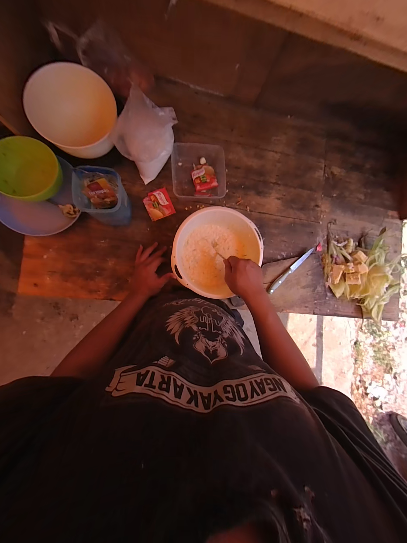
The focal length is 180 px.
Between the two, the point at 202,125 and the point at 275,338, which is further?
the point at 202,125

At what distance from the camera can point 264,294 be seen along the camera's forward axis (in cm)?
42.7

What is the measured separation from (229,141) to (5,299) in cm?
160.2

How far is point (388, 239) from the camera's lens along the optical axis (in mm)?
677

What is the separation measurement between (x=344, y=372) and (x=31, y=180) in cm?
218.9

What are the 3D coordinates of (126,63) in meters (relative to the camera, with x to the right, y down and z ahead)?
(-0.185, -0.502, 0.437)

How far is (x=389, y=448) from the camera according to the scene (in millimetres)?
1521

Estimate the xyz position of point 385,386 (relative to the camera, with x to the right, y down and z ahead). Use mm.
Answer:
(1619, 1025, 1610)

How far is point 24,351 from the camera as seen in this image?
1.116m

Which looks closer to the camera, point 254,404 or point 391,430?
point 254,404

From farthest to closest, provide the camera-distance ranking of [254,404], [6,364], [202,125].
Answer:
1. [6,364]
2. [202,125]
3. [254,404]

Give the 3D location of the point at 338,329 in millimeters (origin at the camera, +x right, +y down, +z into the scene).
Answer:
(1140, 495, 1534)

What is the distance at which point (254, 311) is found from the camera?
1.375 feet

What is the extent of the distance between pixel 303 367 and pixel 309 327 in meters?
1.339

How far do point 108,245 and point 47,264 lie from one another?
0.168m

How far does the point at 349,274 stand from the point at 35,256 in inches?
38.52

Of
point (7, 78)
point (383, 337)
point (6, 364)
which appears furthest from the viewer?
point (383, 337)

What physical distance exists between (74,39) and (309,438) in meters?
0.777

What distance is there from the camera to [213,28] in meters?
0.429

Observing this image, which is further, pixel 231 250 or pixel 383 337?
pixel 383 337

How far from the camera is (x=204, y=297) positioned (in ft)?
1.647

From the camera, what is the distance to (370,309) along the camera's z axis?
64.1 centimetres

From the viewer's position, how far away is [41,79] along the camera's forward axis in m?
0.389
